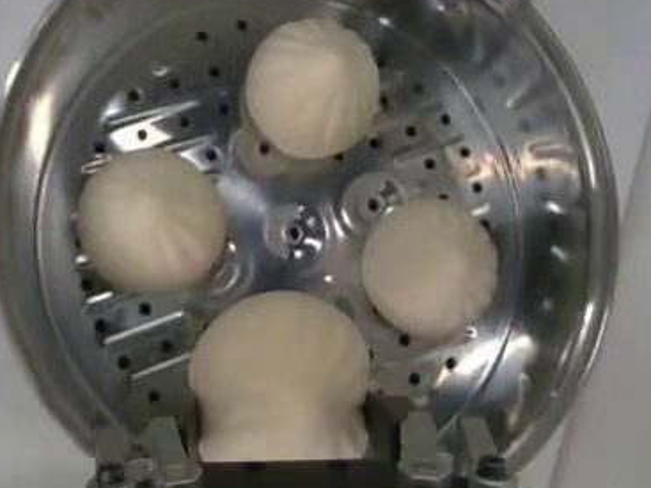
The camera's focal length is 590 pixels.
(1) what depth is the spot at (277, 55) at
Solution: 31.8 centimetres
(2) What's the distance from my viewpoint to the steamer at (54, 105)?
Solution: 28.6 centimetres
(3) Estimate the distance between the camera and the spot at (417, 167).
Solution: 36.1 centimetres
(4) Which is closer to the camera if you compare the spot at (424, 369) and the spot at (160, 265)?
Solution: The spot at (160, 265)
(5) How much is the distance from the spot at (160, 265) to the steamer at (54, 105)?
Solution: 9.7 centimetres
